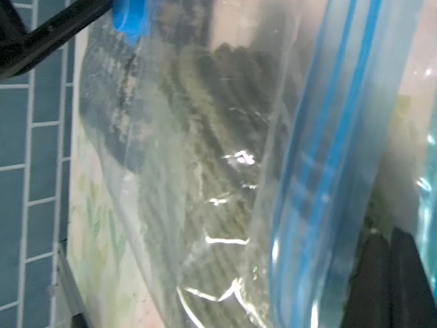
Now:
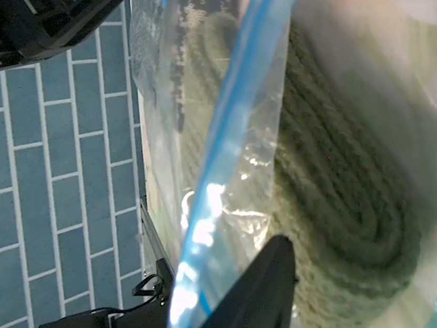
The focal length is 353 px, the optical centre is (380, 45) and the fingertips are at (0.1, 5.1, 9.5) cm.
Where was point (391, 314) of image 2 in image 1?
out of view
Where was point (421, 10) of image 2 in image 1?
[387, 80]
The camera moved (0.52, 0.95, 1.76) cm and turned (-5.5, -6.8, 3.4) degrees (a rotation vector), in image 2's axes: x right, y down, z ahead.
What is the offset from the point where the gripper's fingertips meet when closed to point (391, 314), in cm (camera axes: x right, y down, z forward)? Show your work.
Match in image 1: out of view, so can't triangulate
Estimated depth ≈ 14.1 cm
Right of the camera ≈ 0.4 cm
Down from the camera ≈ 10.0 cm
Offset = (right, down, depth) - fingertips = (0.4, 10.0, 14.1) - (0.1, 5.1, 9.5) = (0.3, 4.9, 4.6) cm
Between the fingers? no
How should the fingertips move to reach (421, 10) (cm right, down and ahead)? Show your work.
Match in image 1: (387, 80)
Lens distortion: small, but non-square pixels can throw off triangulation
Estimated depth ≈ 11.7 cm
Right of the camera = (x - centre x) × depth / focal length = (421 - 380) × 11.7 / 353 = 1.4 cm
Down from the camera = (y - centre y) × depth / focal length = (10 - 45) × 11.7 / 353 = -1.2 cm
Offset = (right, down, depth) - fingertips = (1.4, -1.2, 11.7) - (0.1, 5.1, 9.5) = (1.3, -6.3, 2.2) cm
Between the fingers? no
